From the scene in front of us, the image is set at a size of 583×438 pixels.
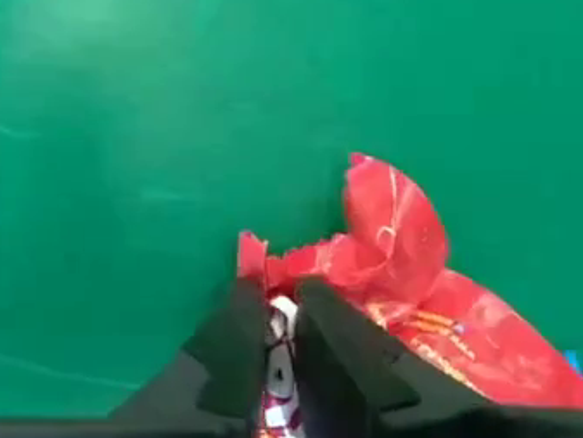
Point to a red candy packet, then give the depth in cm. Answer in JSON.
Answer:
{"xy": [395, 283], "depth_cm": 12.2}

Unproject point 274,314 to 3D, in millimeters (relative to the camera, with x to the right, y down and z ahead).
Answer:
(-3, 17, 98)

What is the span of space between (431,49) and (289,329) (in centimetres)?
7.6

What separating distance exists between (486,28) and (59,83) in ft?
0.328

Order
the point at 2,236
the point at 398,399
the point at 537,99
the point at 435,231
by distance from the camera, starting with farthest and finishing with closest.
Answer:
the point at 537,99 > the point at 435,231 > the point at 2,236 > the point at 398,399

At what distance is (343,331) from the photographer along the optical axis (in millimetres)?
82

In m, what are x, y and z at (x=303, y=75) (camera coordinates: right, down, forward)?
(0.002, -0.030, 0.119)

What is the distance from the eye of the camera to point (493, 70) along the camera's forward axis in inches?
5.56

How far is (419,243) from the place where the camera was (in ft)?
0.408

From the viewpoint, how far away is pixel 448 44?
134 millimetres

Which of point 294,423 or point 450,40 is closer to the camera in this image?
point 294,423

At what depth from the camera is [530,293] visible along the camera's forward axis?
0.154m

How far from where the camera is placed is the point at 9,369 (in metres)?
0.098

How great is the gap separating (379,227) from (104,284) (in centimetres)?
5.7

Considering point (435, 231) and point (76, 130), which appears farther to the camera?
point (435, 231)

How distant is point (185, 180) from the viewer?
0.359ft

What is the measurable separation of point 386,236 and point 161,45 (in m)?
0.060

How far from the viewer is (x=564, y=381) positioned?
143 millimetres
